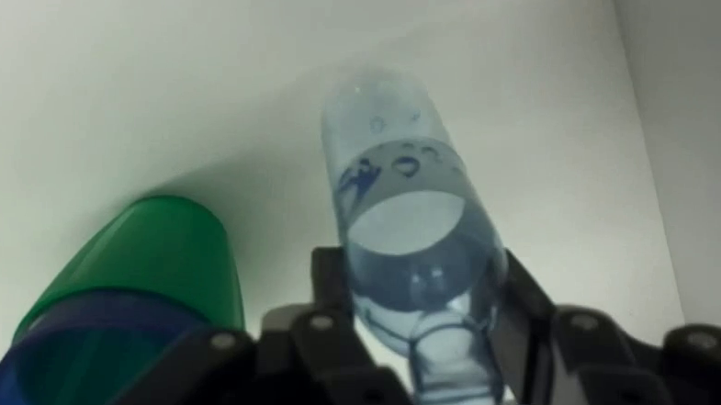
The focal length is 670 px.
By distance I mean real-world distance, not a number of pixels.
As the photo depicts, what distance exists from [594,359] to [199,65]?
181 mm

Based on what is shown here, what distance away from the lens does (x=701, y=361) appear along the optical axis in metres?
0.12

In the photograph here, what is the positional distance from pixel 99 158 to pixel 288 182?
0.08m

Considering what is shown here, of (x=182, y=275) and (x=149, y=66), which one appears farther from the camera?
(x=149, y=66)

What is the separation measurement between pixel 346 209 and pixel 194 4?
0.12 metres

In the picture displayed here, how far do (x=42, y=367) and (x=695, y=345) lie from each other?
19.9 centimetres

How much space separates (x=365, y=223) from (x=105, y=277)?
93mm

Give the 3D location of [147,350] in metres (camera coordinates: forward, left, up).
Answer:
(0.266, 0.087, -0.060)

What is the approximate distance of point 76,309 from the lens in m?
0.19

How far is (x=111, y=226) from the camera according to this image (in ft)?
0.83

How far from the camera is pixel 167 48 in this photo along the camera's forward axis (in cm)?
24.3

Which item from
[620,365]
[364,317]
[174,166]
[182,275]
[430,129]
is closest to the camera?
[620,365]

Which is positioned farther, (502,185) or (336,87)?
(502,185)

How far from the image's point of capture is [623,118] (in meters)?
0.27

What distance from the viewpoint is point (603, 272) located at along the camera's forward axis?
0.995ft

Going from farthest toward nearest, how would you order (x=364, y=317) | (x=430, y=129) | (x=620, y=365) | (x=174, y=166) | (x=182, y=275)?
(x=174, y=166) → (x=182, y=275) → (x=430, y=129) → (x=364, y=317) → (x=620, y=365)

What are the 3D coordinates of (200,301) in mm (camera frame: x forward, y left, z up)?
(213, 52, -32)

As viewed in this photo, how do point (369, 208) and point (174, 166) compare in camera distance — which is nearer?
point (369, 208)

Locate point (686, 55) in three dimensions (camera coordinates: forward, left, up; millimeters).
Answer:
(199, -90, 41)

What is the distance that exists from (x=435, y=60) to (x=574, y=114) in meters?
0.06

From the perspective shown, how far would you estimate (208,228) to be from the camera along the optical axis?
10.45 inches

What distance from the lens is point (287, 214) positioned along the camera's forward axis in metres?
0.28

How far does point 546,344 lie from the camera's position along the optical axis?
0.13 metres
